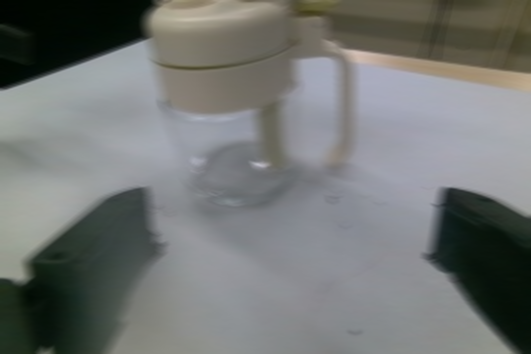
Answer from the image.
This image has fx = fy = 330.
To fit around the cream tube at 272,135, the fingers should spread 1.5 centimetres.
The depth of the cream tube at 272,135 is 18.8 centimetres.
